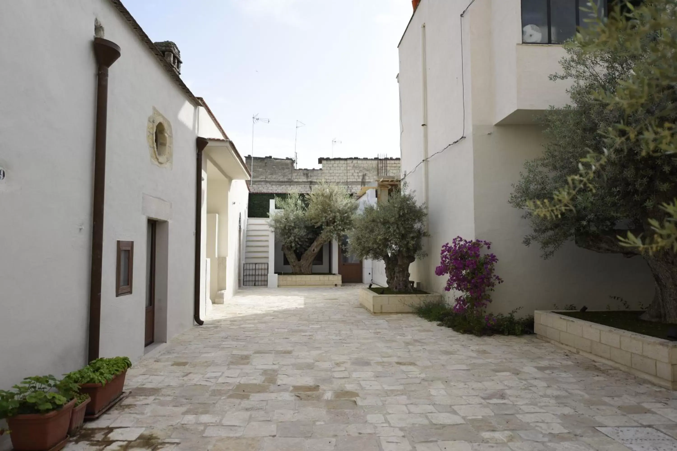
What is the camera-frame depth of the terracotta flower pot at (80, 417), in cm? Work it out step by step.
Edge pixels: (84, 394), (72, 436)
Actual span across the line of sight ~ 33.1 cm
Span in pixels = sqrt((84 - 72)**2 + (436 - 394)**2) = 44 px
Focal length ~ 460 px
Depth = focal length * actual span / span in pixels = 460 * 33.1 / 44 = 346.0 cm
